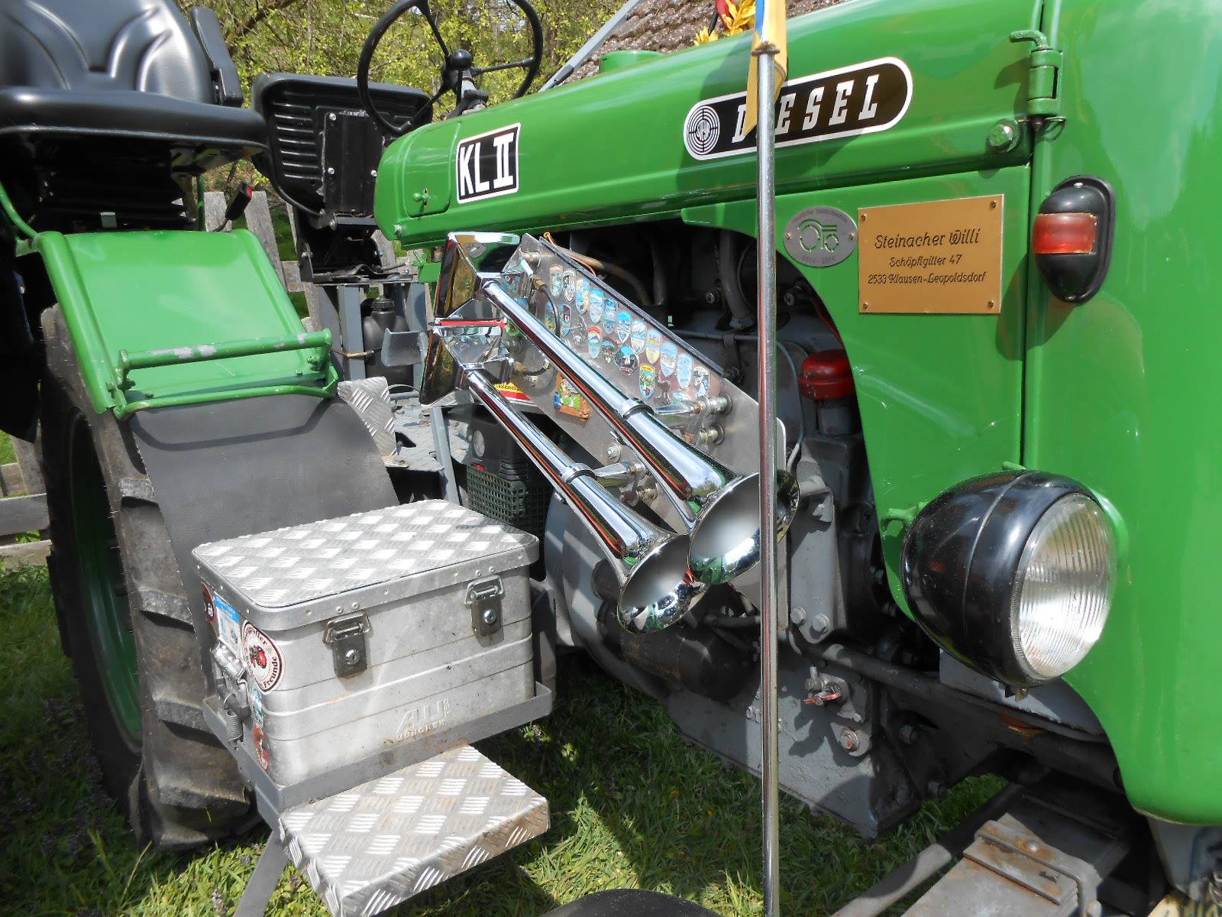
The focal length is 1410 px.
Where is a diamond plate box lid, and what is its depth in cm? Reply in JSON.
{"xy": [362, 559], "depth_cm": 184.3}
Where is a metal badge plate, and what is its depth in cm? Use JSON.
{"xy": [932, 257], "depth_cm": 154.3}
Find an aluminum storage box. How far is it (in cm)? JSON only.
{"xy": [368, 633], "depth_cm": 176.6}
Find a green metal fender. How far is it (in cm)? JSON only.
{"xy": [180, 318], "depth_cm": 211.9}
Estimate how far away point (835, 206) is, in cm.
162.4
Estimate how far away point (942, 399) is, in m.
1.558
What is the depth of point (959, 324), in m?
1.528
